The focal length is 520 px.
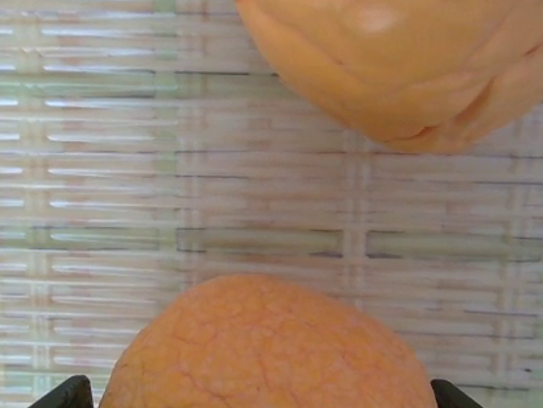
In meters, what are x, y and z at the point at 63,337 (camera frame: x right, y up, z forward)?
(-0.049, -0.032, 0.120)

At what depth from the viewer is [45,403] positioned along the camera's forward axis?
0.077 m

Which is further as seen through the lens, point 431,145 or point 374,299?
point 374,299

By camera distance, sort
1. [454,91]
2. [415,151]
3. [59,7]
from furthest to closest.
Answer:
[59,7]
[415,151]
[454,91]

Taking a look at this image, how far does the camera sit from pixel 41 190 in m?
0.116

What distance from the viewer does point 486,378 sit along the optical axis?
117 millimetres

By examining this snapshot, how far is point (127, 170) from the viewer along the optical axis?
116 millimetres

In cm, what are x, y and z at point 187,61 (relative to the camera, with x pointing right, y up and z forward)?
(-1.8, 3.0, 11.2)

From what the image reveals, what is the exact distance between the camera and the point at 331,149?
113mm

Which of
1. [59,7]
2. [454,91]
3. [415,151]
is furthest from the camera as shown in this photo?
[59,7]

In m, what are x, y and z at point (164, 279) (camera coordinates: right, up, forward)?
(-0.025, -0.017, 0.118)

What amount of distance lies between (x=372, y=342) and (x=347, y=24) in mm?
46

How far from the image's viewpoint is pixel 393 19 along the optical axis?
5.6 centimetres

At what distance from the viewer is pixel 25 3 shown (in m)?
0.110

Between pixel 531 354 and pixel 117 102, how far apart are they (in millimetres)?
107

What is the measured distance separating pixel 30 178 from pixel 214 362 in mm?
71

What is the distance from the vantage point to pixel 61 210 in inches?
4.60

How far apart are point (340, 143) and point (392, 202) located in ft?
0.056

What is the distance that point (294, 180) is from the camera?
115mm

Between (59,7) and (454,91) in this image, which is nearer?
(454,91)

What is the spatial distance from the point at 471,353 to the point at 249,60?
0.266 feet

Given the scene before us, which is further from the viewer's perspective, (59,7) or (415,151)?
(59,7)
